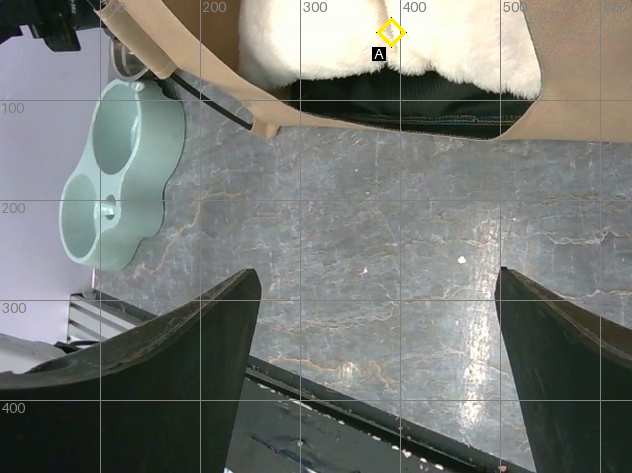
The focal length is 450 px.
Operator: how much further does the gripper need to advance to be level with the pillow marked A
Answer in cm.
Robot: 22.5cm
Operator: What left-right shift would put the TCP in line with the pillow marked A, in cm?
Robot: right 1.0cm
